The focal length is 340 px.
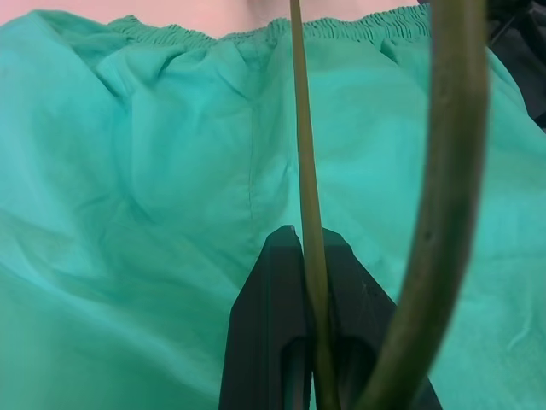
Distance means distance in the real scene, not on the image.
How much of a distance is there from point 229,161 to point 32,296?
0.102 metres

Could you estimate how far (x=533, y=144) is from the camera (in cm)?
15.7

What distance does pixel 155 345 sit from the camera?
0.124 metres

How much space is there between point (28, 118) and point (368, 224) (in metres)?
0.159

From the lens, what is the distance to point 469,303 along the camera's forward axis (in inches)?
5.33

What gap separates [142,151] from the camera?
165 millimetres

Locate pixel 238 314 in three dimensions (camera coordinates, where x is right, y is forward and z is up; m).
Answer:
(-0.007, 0.064, -0.021)

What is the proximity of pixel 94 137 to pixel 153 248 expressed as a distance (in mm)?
65

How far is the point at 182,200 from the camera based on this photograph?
161 millimetres

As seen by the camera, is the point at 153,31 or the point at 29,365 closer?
the point at 29,365

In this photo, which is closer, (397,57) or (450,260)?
(450,260)

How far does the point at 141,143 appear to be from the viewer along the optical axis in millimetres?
165

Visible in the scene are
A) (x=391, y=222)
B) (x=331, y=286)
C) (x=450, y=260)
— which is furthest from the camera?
(x=391, y=222)

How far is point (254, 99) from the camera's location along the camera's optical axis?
0.179 m

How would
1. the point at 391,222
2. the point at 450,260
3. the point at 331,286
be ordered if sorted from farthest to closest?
the point at 391,222 > the point at 450,260 > the point at 331,286

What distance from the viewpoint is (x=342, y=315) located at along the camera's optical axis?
63 mm

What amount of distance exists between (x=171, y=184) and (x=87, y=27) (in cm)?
11.9

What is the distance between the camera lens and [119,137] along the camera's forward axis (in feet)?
0.556

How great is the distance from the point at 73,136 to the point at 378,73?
5.80 inches

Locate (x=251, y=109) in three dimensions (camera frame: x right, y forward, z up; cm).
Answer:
(-1.2, 17.4, 5.1)

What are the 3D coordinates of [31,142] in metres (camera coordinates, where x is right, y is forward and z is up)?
(-0.110, 0.149, 0.030)

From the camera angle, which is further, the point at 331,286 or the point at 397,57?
the point at 397,57

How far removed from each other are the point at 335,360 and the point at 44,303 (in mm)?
125
